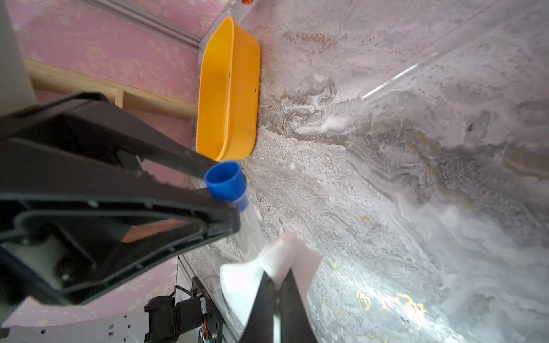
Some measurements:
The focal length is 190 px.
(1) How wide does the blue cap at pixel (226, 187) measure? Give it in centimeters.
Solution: Looks like 1.5 cm.
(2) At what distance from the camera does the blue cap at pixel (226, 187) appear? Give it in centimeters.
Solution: It's about 7.6 cm away.
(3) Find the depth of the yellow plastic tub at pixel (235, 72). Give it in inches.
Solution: It's 12.4 in away.
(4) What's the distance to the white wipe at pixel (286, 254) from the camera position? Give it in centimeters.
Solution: 8.6 cm from the camera.
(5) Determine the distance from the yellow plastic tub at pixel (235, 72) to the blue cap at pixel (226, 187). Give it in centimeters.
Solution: 28.9 cm
